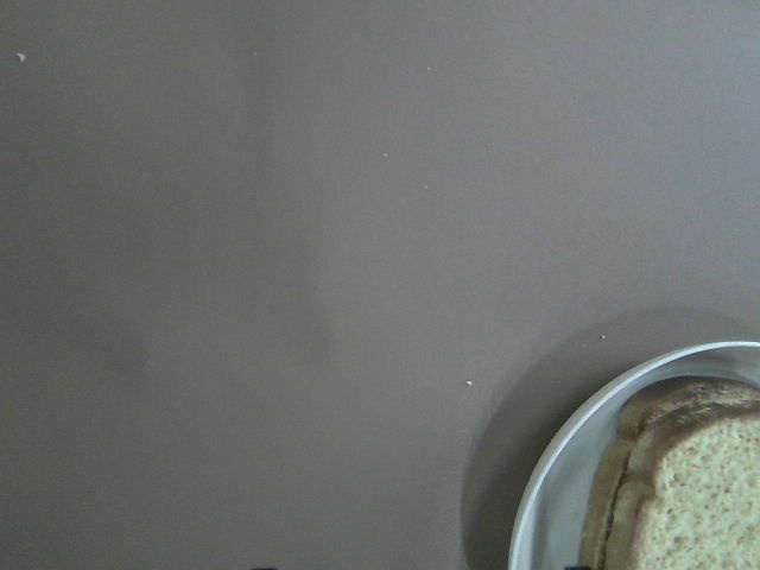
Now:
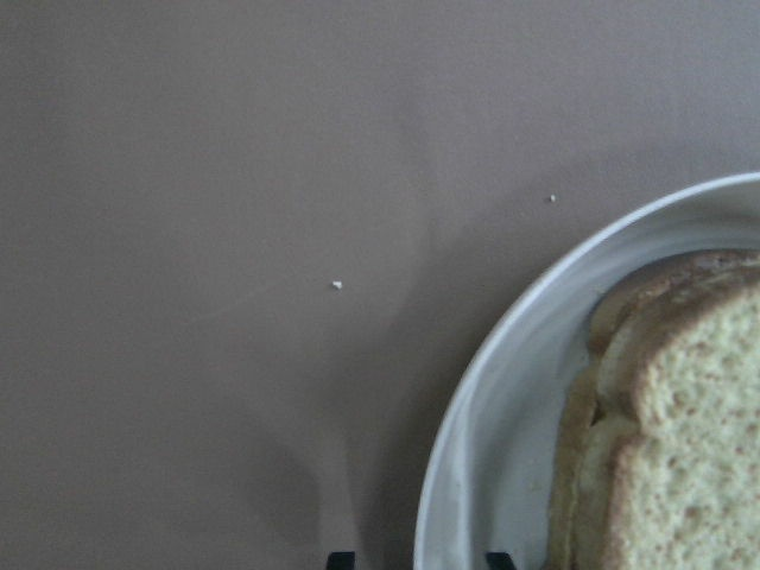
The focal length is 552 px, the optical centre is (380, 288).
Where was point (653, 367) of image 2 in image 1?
[665, 459]
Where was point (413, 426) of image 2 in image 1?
[505, 474]
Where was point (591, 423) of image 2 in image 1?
[619, 482]
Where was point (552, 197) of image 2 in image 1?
[603, 336]
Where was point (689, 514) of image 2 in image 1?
[676, 541]
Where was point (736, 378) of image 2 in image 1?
[708, 467]
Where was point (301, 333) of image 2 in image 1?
[444, 412]
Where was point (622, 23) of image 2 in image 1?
[656, 233]
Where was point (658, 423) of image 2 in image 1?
[664, 489]
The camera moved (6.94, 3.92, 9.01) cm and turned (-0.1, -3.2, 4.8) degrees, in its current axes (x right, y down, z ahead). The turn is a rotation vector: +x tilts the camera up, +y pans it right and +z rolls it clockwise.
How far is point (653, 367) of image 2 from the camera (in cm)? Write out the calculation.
Match in image 1: (665, 459)
Lens distortion: small
With the camera's turn undone = (665, 459) rotated by (0.1, 3.2, -4.8) degrees = (719, 437)
Disparity in y = 437 - 367 = 70 px
Pixels from centre = 437 - 288 = 149 px
Depth = (focal length * move down - pixels from centre * move ahead) / disparity = (552 * 3.92 - 149 * 9.01) / 70 = (2163.84 - 1342.49) / 70 = 821.35 / 70 = 11.7 cm
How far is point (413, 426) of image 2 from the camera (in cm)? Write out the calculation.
Match in image 1: (505, 474)
Lens distortion: small
With the camera's turn undone = (505, 474) rotated by (0.1, 3.2, -4.8) degrees = (553, 463)
Disparity in x = 553 - 413 = 140 px
Pixels from centre = 553 - 380 = 173 px
Depth = (focal length * move right - pixels from centre * move ahead) / disparity = (552 * 6.94 - 173 * 9.01) / 140 = (3830.88 - 1558.73) / 140 = 2272.15 / 140 = 16.2 cm
